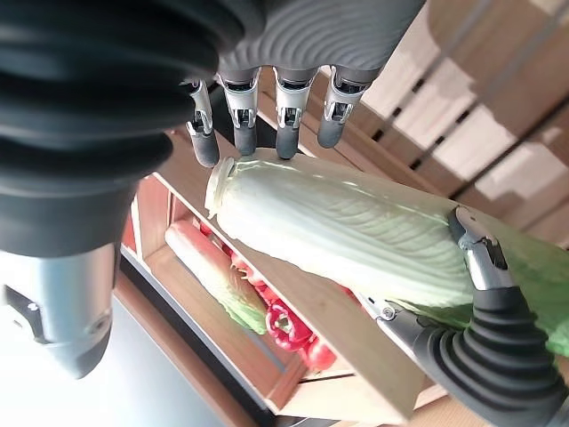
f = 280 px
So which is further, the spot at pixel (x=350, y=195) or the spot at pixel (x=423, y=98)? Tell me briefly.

Probably the spot at pixel (x=423, y=98).

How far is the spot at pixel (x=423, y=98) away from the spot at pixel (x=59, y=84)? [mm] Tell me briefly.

Looks like 542 millimetres.

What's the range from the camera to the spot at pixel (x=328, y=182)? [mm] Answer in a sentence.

It's roughly 182 millimetres from the lens.

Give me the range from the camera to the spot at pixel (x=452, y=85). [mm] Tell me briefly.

441 millimetres from the camera.

